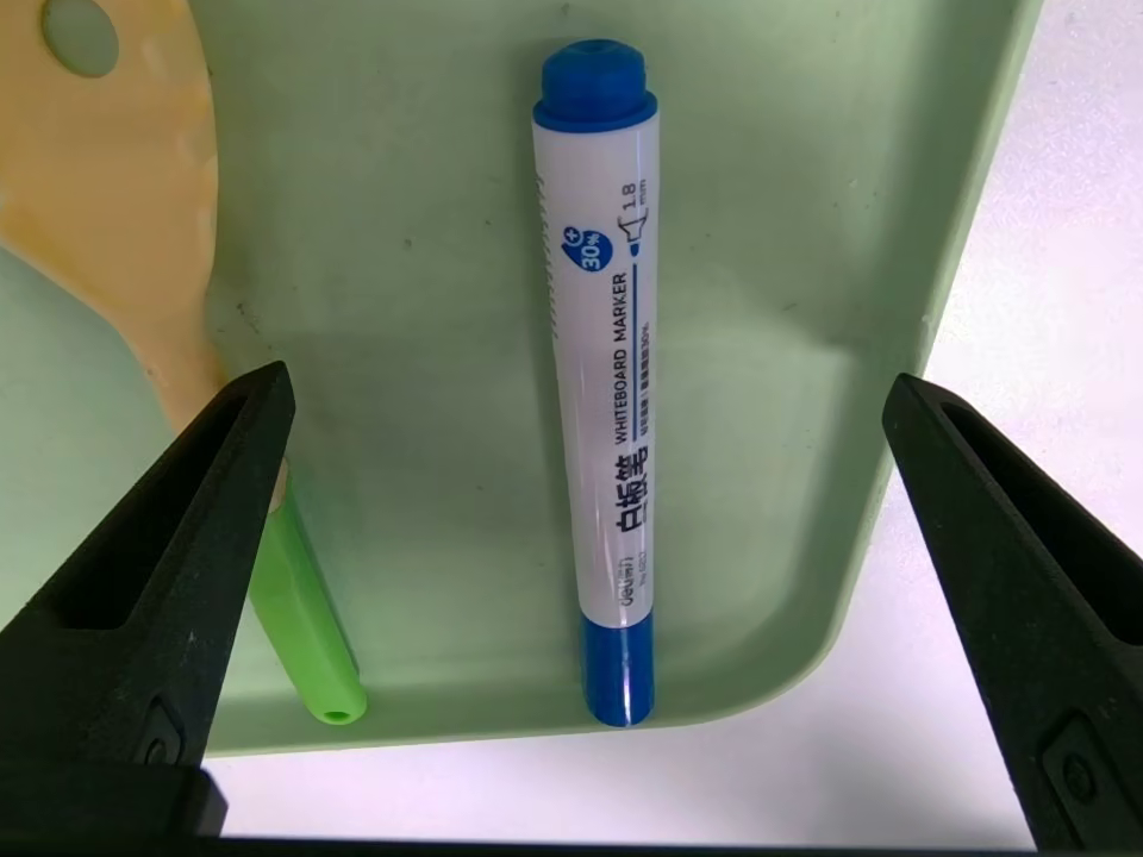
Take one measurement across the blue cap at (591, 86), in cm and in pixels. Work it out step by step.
Physical size ~ 1.3 cm
Edges: (542, 86), (645, 86)
Apparent size = 645 - 542 = 103 px
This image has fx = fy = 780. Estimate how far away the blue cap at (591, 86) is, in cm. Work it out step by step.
Distance from the camera = focal length * physical size / apparent size = 780 * 1.3 / 103 = 9.8 cm
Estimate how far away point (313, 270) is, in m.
0.122
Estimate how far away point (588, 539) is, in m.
0.143
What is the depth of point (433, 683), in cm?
19.2
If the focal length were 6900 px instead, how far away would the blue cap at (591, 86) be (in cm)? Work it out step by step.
Distance from the camera = focal length * physical size / apparent size = 6900 * 1.3 / 103 = 87.1 cm
